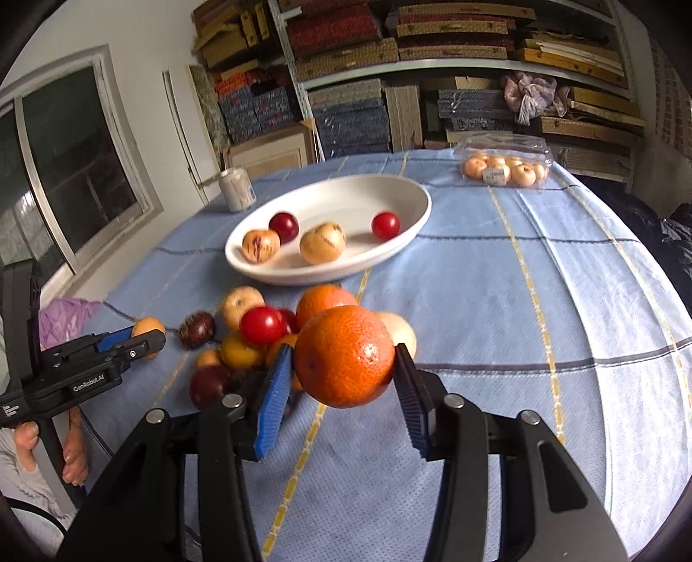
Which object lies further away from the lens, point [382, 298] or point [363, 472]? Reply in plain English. Point [382, 298], I'd say.
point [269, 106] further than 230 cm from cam No.
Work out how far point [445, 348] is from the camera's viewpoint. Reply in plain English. Estimated at 18 cm.
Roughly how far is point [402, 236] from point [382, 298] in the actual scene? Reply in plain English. 6 cm or so.
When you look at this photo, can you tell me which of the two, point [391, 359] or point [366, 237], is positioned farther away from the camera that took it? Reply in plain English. I think point [366, 237].
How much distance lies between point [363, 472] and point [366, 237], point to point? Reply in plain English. Approximately 24 cm.
